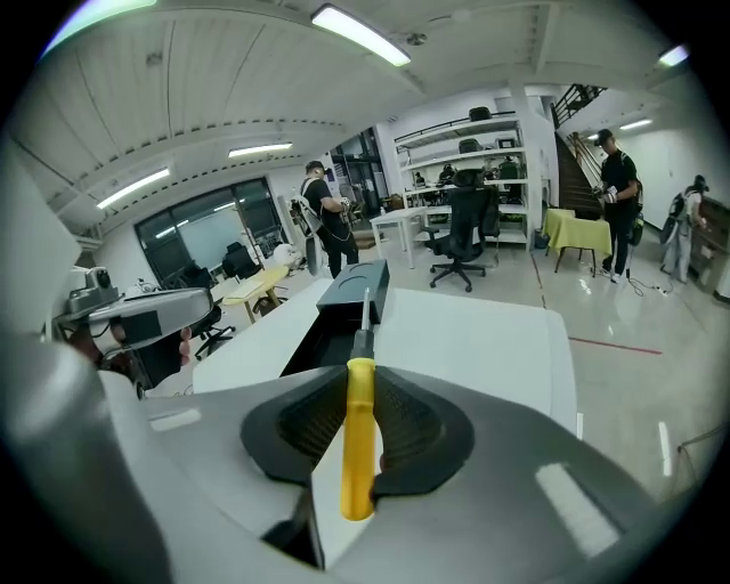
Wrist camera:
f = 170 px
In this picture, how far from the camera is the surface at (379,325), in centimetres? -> About 39.4cm.
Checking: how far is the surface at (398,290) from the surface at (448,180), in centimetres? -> About 268.2cm.
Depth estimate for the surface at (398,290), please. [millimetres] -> About 505mm.
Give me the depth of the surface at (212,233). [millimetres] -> About 3406mm.
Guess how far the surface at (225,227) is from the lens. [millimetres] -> About 3605mm.
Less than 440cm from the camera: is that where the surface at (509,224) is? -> Yes.
